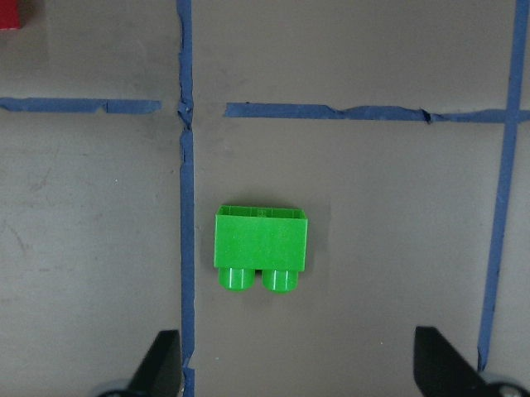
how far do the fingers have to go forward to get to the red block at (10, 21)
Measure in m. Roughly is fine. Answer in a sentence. The approach-axis offset between the TCP and the red block at (10, 21) is 0.12 metres.
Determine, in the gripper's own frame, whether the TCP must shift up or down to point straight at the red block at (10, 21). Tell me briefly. The gripper should go up.
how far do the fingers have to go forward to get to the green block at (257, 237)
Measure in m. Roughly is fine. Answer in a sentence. The approach-axis offset between the TCP and the green block at (257, 237) is 0.10 metres.
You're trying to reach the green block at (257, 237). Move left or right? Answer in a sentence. Relative to the end effector, the green block at (257, 237) falls on the left.
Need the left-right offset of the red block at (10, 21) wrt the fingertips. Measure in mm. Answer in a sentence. Seen from the wrist camera, the red block at (10, 21) is offset from the fingertips by 185 millimetres to the left.
